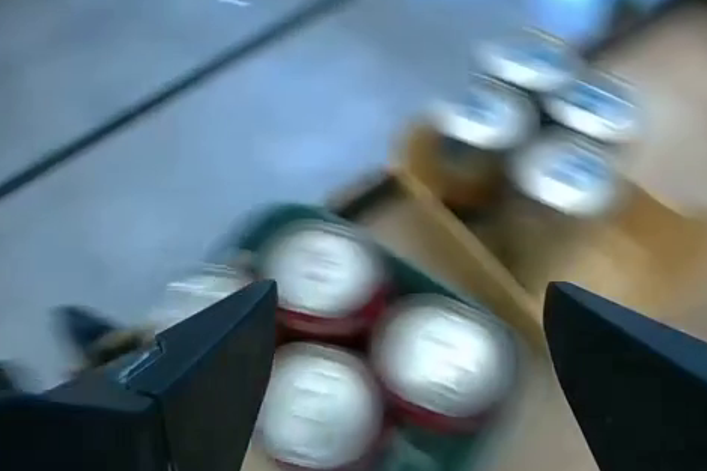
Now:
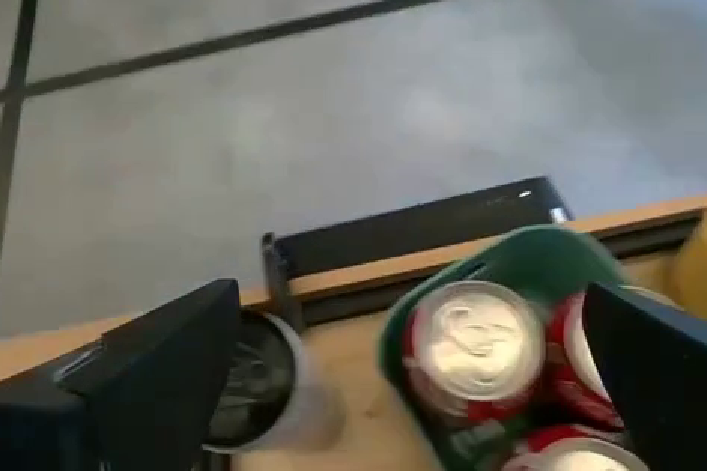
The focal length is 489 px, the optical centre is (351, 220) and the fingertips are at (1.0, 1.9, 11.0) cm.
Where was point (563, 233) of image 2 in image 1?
[295, 208]
